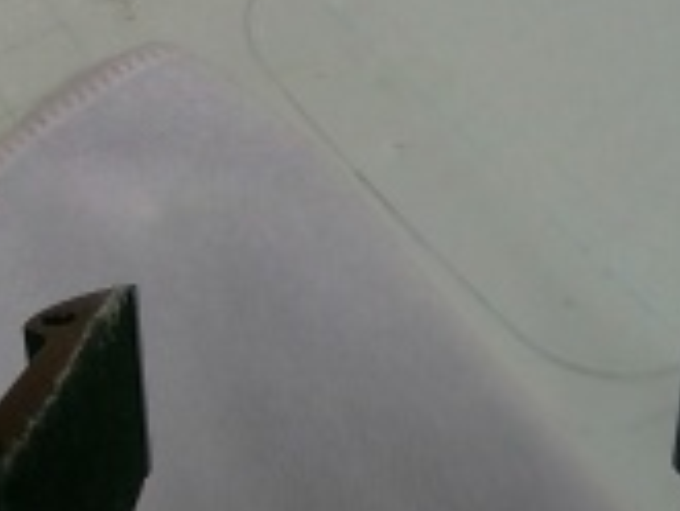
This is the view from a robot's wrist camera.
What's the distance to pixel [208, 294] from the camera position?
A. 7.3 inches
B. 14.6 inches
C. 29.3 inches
A
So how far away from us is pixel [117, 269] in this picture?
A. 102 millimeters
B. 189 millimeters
B
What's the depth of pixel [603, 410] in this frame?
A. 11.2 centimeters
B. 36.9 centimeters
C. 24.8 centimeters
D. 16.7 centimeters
D
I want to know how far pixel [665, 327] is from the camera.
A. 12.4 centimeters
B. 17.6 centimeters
B
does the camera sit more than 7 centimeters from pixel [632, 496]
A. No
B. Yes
B
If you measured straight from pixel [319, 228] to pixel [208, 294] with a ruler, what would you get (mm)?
28 millimeters
